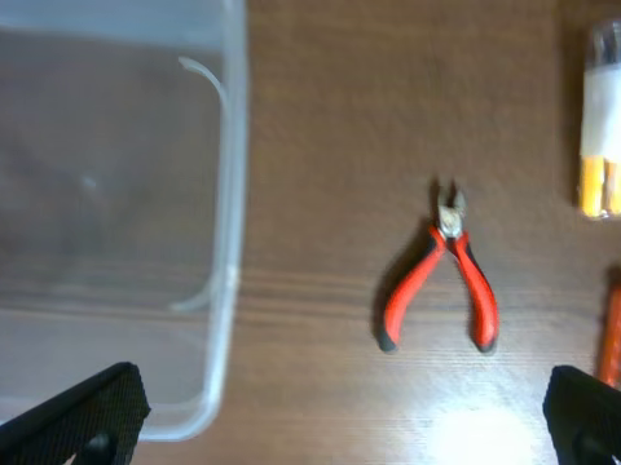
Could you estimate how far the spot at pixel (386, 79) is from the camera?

24.6 centimeters

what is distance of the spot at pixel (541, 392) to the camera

27.7 centimeters

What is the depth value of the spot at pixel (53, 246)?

26.1 centimeters

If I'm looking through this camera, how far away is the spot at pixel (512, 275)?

26.4 centimeters

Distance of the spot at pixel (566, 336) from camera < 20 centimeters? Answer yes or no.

no

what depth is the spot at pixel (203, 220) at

25.9 centimeters

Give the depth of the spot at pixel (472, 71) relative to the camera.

24.6 centimeters

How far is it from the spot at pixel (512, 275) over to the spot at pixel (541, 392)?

8.8 centimeters

